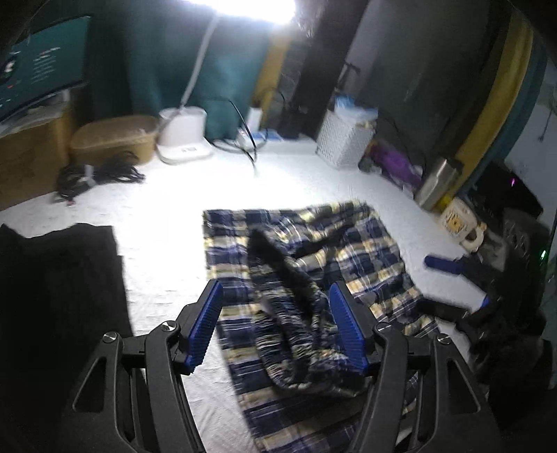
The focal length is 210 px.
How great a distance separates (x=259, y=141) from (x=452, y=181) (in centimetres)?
46.6

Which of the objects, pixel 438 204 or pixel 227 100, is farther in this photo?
pixel 438 204

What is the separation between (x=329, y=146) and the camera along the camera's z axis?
449 millimetres

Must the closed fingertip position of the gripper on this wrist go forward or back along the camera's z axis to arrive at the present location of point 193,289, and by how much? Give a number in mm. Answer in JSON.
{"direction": "forward", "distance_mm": 60}

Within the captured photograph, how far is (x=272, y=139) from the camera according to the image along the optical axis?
1.363 feet

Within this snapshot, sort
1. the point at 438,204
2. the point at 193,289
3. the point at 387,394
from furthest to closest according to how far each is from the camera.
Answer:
the point at 438,204
the point at 193,289
the point at 387,394

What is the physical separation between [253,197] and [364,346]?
267 mm

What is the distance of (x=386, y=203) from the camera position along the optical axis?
417 mm

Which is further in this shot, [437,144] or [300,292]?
[437,144]

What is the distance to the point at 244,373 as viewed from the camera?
0.483ft

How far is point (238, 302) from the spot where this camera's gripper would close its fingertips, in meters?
0.072

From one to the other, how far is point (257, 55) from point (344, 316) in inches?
14.71

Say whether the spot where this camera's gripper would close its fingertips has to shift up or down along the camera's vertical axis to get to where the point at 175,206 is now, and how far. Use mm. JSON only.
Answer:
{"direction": "up", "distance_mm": 68}

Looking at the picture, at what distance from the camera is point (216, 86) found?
0.291 m

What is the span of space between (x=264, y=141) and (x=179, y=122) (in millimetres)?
174

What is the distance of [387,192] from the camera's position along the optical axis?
0.453 meters

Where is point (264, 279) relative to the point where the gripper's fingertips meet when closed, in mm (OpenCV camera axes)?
(-10, 12, 74)

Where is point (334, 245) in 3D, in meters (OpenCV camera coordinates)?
(0.075, 0.016, 0.264)

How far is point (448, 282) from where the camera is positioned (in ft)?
1.015

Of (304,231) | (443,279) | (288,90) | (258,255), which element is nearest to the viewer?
(258,255)

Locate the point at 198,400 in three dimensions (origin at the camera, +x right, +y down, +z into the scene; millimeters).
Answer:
(-62, 135, 123)

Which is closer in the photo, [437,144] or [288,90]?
[288,90]

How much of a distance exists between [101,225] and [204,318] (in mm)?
216

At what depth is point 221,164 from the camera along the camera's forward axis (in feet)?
1.137

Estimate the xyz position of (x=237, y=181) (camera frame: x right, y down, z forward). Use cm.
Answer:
(-6.0, -8.1, 32.7)

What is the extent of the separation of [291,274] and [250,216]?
0.324 feet

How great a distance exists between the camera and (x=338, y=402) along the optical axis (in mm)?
142
